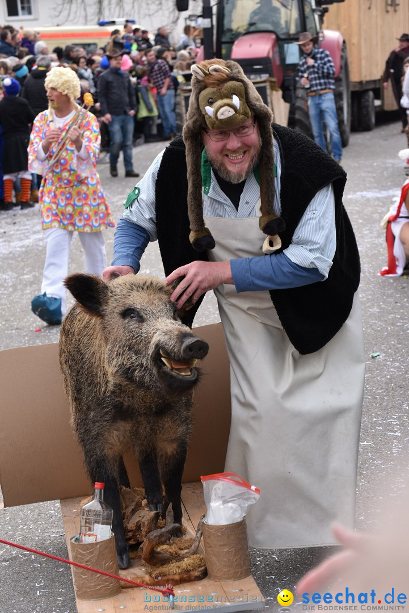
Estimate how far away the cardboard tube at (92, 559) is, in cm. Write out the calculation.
Edge pixels: (77, 535), (77, 598)
Real size ≈ 23.4 cm
Size in pixels = 598 - 535 = 63 px
Focal length ≈ 780 px
Distance = focal length × real size / size in pixels = 780 × 23.4 / 63 = 289.7 cm
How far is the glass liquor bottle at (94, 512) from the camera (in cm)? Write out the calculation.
Edge pixels: (98, 482), (95, 542)
Real size ≈ 23.6 cm
Size in pixels = √((98 - 95)² + (542 - 482)²) = 60 px
Distance = focal length × real size / size in pixels = 780 × 23.6 / 60 = 306.8 cm
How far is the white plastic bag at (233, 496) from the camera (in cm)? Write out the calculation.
Edge pixels: (203, 495), (259, 495)
Real size ≈ 21.5 cm
Size in pixels = 259 - 203 = 56 px
Distance = focal length × real size / size in pixels = 780 × 21.5 / 56 = 299.5 cm
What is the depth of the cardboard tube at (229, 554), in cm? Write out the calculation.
Edge pixels: (226, 525), (226, 581)
Real size ≈ 21.1 cm
Size in pixels = 581 - 525 = 56 px
Distance = focal length × real size / size in pixels = 780 × 21.1 / 56 = 293.9 cm
